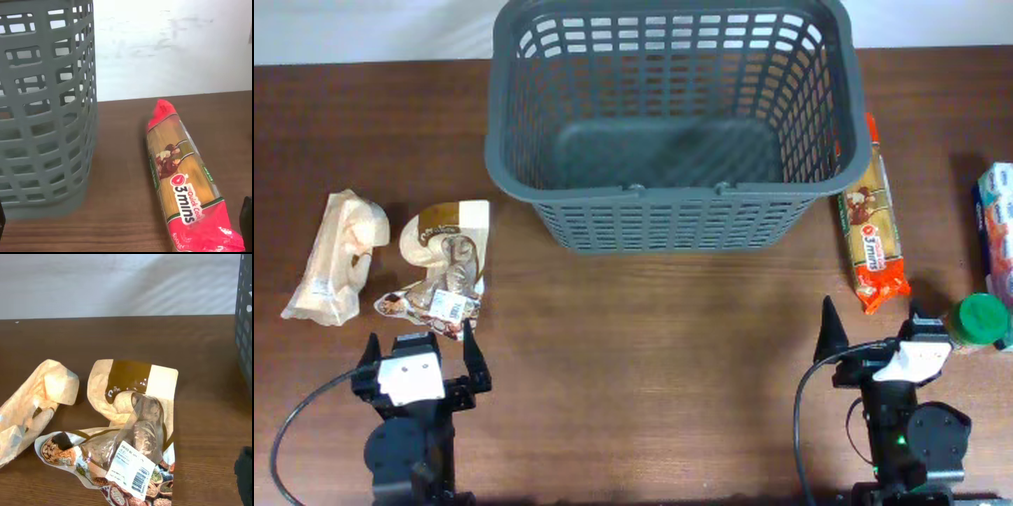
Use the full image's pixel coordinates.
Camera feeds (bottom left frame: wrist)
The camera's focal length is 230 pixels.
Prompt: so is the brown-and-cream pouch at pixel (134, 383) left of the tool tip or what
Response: No

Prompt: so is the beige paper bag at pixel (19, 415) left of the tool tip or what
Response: Yes

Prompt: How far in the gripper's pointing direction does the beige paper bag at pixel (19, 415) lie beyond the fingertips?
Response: 18.0 centimetres

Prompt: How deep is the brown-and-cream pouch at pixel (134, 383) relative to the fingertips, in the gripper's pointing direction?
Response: 21.8 centimetres

